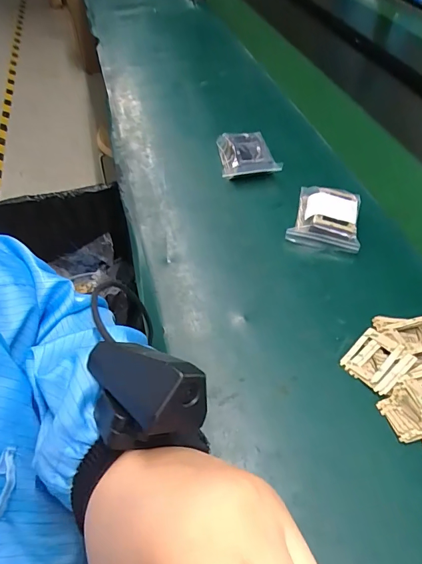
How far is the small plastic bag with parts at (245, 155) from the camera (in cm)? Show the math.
Endpoints: (221, 164), (283, 164)
Actual span: about 9.7 cm
Span in the image = 283 - 221 = 62 px
Focal length: about 390 px
Depth = focal length * actual span / span in the image = 390 * 9.7 / 62 = 61.0 cm
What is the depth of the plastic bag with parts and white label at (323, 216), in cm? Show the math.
Endpoints: (285, 232), (357, 232)
Actual span: about 9.4 cm
Span in the image = 357 - 285 = 72 px
Depth = focal length * actual span / span in the image = 390 * 9.4 / 72 = 50.9 cm
